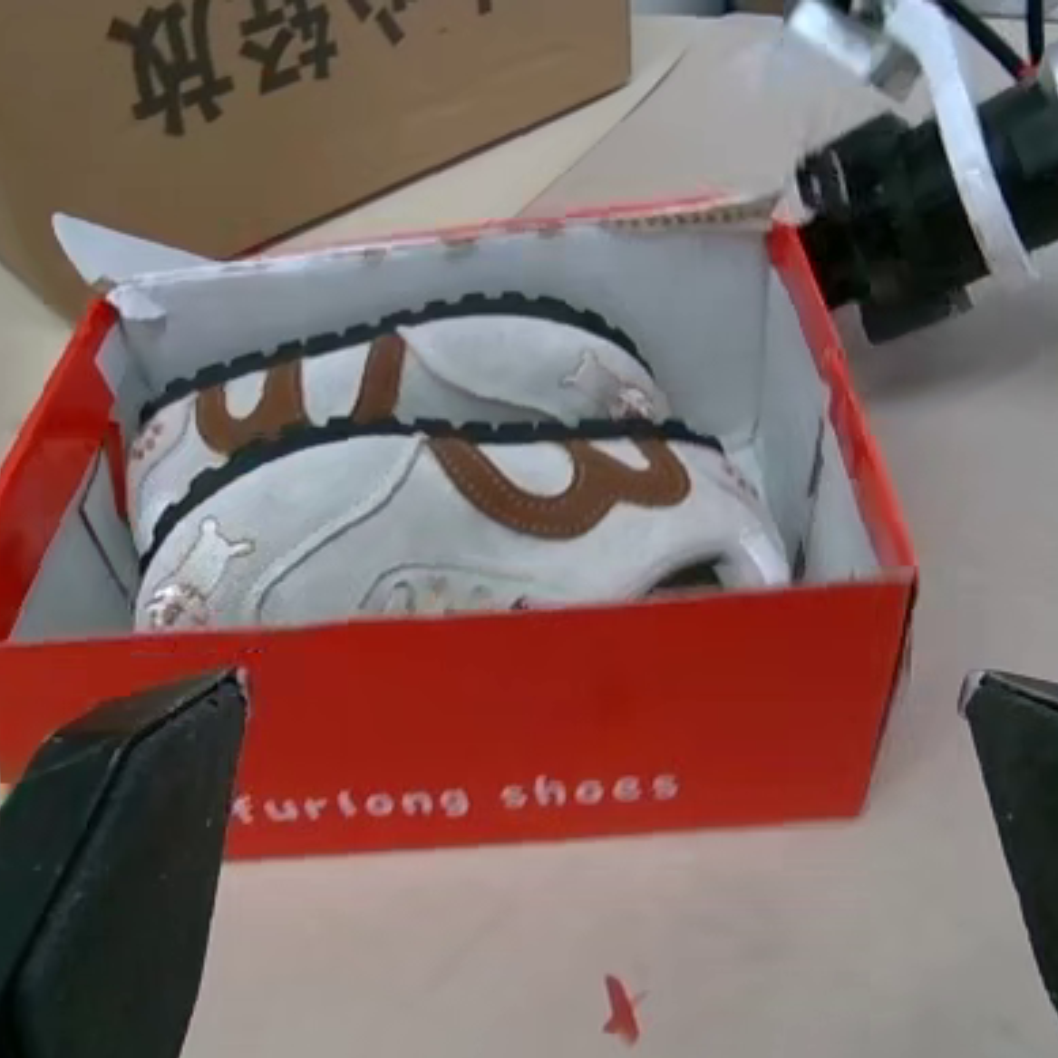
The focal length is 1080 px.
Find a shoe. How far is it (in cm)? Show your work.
Location: (482, 360)
Edges: (126, 469), (629, 342)
Apparent size = √((629 - 126)² + (469 - 342)²) = 519 px
True size ≈ 14.7 cm
Distance = focal length × true size / apparent size = 1080 × 14.7 / 519 = 30.6 cm
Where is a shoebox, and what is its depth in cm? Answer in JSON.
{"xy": [700, 708], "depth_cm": 22.7}
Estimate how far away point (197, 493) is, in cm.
25.8
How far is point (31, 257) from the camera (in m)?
0.448
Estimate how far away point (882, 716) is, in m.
0.230
